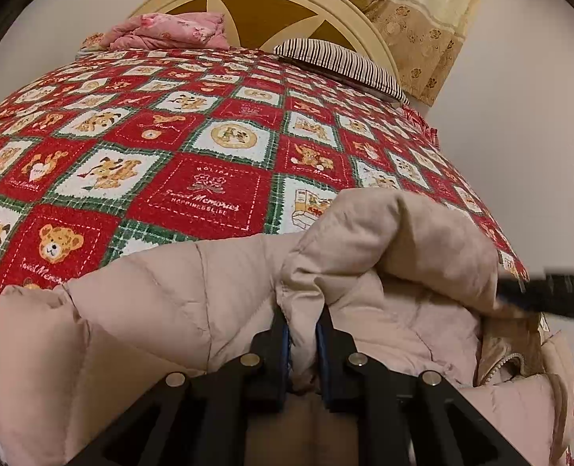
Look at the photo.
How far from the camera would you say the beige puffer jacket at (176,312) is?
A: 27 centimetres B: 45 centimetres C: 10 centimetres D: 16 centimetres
C

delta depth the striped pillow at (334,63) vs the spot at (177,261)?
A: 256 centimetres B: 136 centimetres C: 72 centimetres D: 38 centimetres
C

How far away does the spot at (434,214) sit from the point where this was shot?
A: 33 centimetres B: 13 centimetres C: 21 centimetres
B

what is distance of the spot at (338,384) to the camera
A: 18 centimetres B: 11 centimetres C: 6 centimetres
C

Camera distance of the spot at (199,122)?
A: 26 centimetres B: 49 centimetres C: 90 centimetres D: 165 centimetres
A

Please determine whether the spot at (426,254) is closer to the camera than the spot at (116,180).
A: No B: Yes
B

